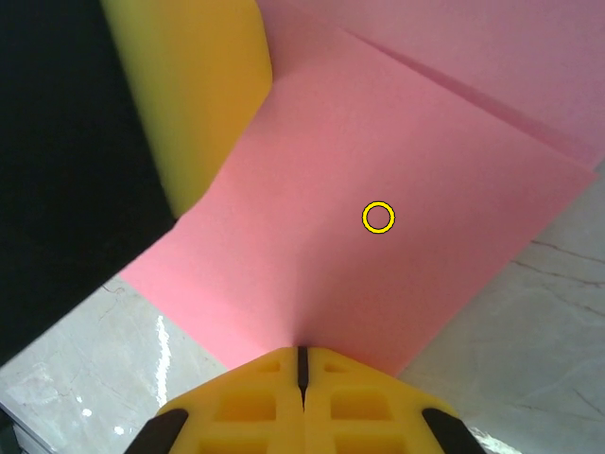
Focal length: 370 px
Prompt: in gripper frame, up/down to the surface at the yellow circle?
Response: 43 mm up

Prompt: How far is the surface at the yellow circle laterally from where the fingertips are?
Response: 14 mm to the right

